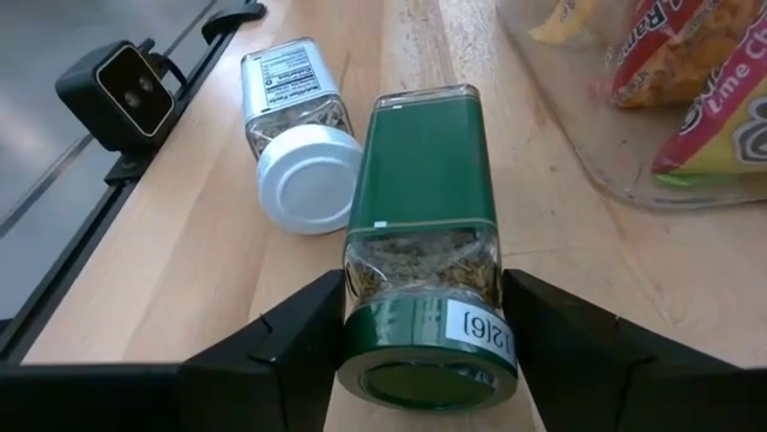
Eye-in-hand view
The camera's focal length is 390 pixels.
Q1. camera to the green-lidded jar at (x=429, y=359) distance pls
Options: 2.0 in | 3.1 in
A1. 3.1 in

